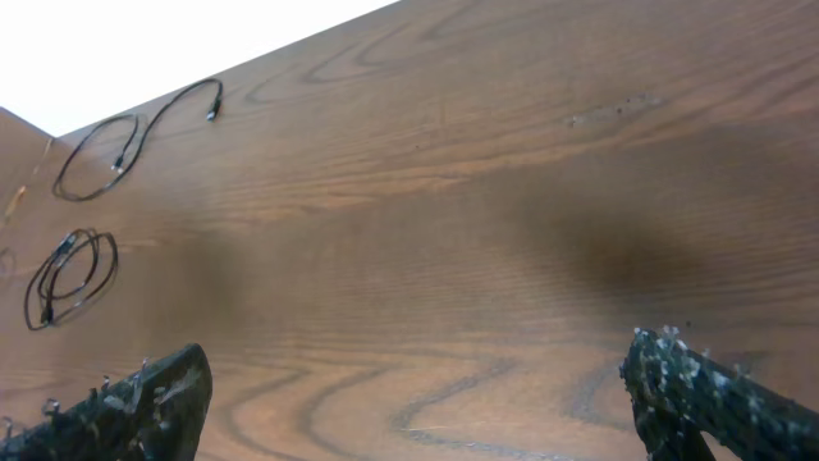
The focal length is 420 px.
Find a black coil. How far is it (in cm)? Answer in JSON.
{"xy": [83, 237], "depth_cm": 67.9}
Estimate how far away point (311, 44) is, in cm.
66.0
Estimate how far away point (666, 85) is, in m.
0.38
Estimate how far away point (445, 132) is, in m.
0.46
